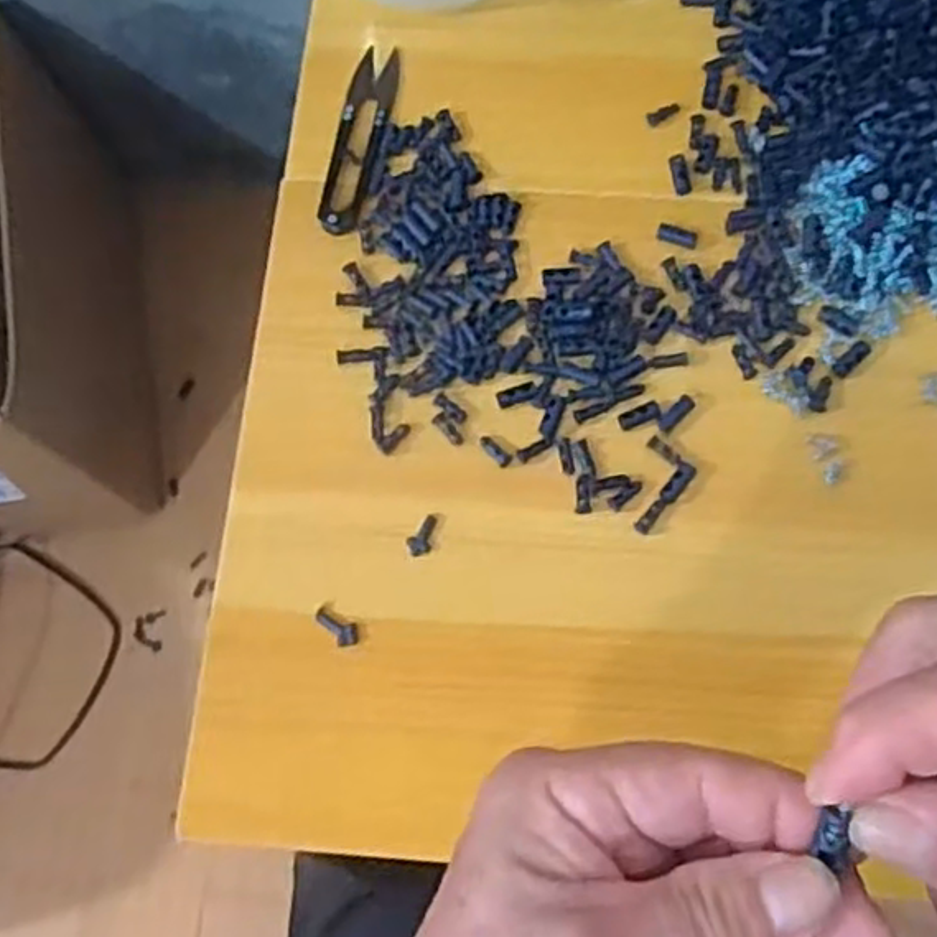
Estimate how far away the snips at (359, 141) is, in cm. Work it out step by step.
Edge pixels: (393, 49), (340, 235)
Actual size ≈ 9.3 cm
Size in pixels = √((393 - 340)² + (235 - 49)²) = 193 px
Focal length ≈ 1050 px
Distance from the camera = focal length · actual size / size in pixels = 1050 · 9.3 / 193 = 50.6 cm
